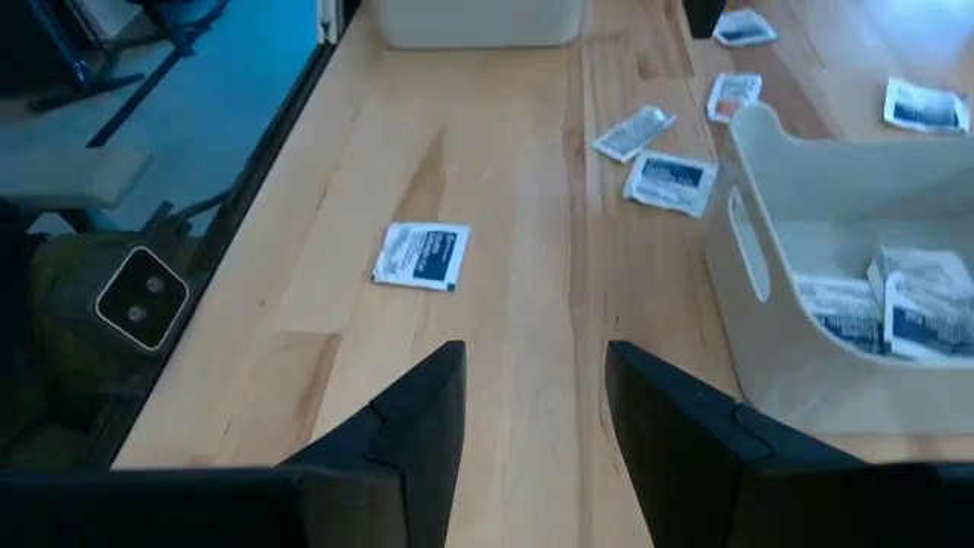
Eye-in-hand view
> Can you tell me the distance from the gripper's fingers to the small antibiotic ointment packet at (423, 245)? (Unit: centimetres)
approximately 20 centimeters
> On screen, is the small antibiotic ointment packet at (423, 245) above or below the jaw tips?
above
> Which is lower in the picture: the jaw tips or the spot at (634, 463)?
the spot at (634, 463)
